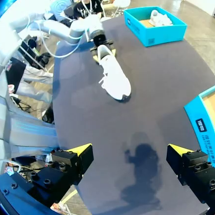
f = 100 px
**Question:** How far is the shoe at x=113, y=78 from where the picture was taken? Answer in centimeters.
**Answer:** It's 41.4 centimeters away.

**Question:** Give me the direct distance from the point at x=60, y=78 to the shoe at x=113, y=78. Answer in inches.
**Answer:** 16.2 inches or so.

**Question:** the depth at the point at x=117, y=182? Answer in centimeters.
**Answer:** It's roughly 36.5 centimeters from the lens.

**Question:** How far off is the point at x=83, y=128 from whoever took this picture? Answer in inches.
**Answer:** Looks like 18.8 inches.

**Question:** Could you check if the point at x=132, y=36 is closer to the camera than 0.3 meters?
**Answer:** No.

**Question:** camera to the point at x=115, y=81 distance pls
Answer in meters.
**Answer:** About 0.412 meters.

